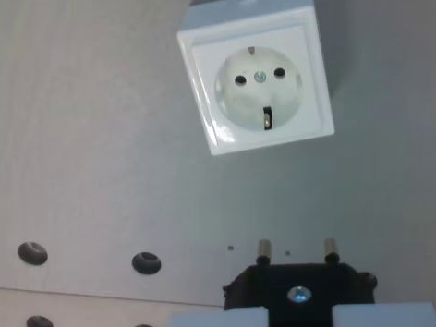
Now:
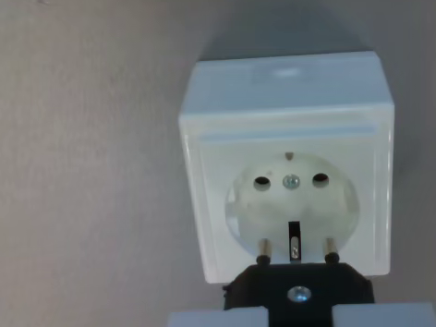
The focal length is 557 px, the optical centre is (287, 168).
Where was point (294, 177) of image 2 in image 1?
[261, 74]
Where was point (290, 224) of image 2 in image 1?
[264, 109]
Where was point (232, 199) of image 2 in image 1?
[219, 89]
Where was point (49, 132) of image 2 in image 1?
[94, 71]
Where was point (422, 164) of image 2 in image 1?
[360, 66]
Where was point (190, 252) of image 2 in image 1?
[203, 155]
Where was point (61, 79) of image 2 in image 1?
[98, 31]
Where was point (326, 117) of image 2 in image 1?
[271, 20]
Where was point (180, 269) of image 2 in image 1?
[197, 170]
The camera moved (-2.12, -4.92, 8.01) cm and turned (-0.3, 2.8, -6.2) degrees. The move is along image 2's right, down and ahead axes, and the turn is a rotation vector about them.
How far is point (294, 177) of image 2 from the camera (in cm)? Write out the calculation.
Same point in image 1: (261, 74)
Lens distortion: small
Corrected for the turn = (261, 74) rotated by (0.3, -2.8, 6.2) degrees = (244, 67)
Shift in y = 67 - 177 = -110 px
Pixels from centre = 67 - 168 = -101 px
Depth = (focal length * move down - pixels from centre * move ahead) / shift = (557 * (-4.92) - (-101) * 8.01) / (-110) = (-2740.44 - (-809.01)) / (-110) = -1931.43 / (-110) = 17.6 cm
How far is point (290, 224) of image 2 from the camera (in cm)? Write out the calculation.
Same point in image 1: (264, 109)
Lens distortion: small
Corrected for the turn = (264, 109) rotated by (0.3, -2.8, 6.2) degrees = (243, 102)
Shift in y = 102 - 224 = -122 px
Pixels from centre = 102 - 168 = -66 px
Depth = (focal length * move down - pixels from centre * move ahead) / shift = (557 * (-4.92) - (-66) * 8.01) / (-122) = (-2740.44 - (-528.66)) / (-122) = -2211.78 / (-122) = 18.1 cm
